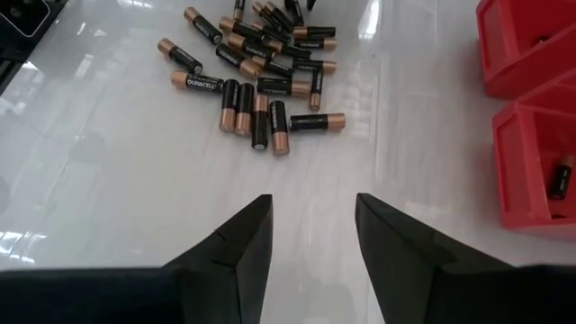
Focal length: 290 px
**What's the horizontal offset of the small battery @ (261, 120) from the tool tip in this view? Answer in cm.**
3 left

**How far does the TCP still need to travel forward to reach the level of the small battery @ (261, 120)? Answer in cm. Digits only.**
15

